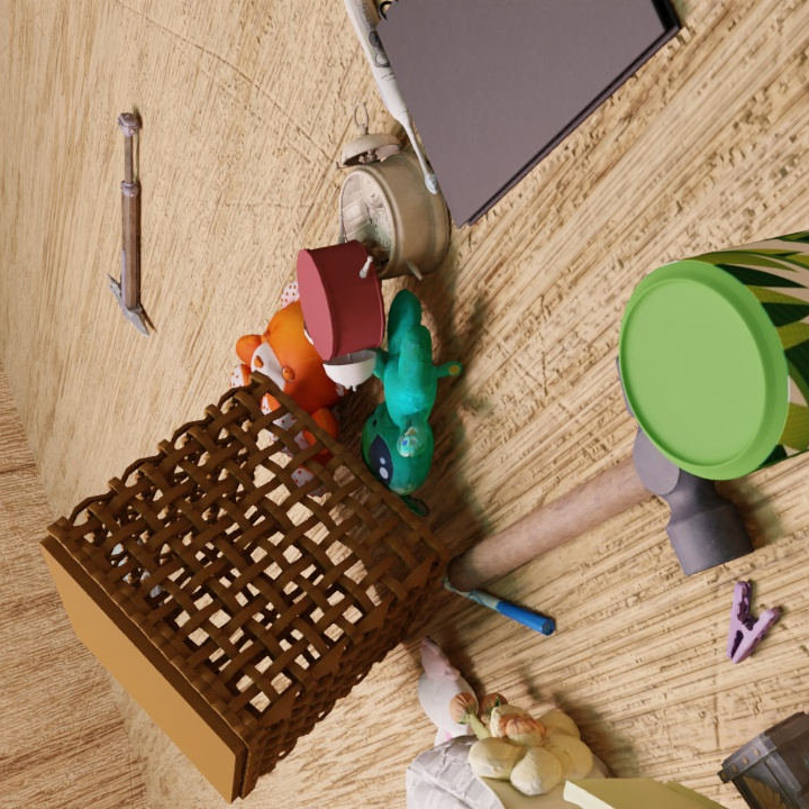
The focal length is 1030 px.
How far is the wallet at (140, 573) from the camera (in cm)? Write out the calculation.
Edge pixels: (111, 549), (157, 598)
Actual size ≈ 11.7 cm
Size in pixels = √((157 − 111)² + (598 − 549)²) = 67 px
Distance from the camera = focal length × actual size / size in pixels = 1030 × 11.7 / 67 = 179.9 cm
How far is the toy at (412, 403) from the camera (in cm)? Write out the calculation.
Edge pixels: (401, 290), (424, 515)
Actual size ≈ 17.5 cm
Size in pixels = √((424 − 401)² + (515 − 290)²) = 226 px
Distance from the camera = focal length × actual size / size in pixels = 1030 × 17.5 / 226 = 79.8 cm
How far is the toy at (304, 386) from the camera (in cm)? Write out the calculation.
Edge pixels: (295, 281), (301, 485)
Actual size ≈ 18.7 cm
Size in pixels = √((301 − 295)² + (485 − 281)²) = 204 px
Distance from the camera = focal length × actual size / size in pixels = 1030 × 18.7 / 204 = 94.4 cm
